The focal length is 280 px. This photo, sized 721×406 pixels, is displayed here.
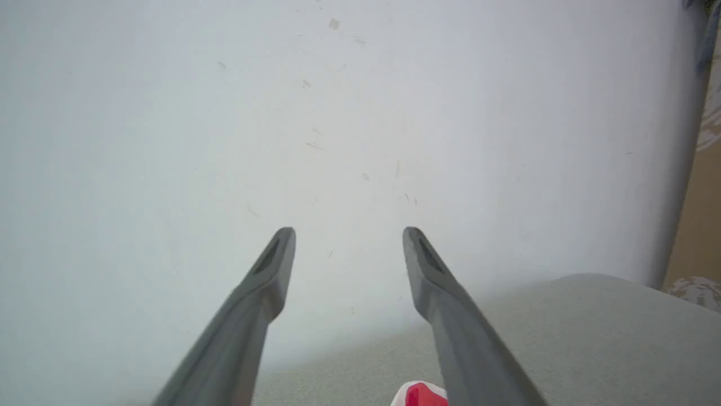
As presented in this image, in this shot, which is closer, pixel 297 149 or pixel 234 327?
pixel 234 327

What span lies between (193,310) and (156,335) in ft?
0.24

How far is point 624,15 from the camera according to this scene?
573 mm

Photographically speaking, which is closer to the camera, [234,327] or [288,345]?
[234,327]

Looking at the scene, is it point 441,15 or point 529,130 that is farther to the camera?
point 529,130

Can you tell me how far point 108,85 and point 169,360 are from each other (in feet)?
1.44

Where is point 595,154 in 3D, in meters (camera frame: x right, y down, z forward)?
(0.578, -0.104, 0.650)

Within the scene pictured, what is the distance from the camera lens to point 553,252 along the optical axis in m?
0.68

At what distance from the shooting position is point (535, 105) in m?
0.56

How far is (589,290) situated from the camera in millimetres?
484

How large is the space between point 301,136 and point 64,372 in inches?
21.16

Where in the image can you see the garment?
[420, 395]

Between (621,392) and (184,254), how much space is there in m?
0.59

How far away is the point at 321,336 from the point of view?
0.53m

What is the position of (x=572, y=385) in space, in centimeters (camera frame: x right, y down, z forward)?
(24.9, 21.8, 30.6)

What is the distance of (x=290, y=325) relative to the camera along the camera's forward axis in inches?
19.93

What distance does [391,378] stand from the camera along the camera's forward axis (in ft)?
1.18

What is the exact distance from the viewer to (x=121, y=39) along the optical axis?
34.1 centimetres
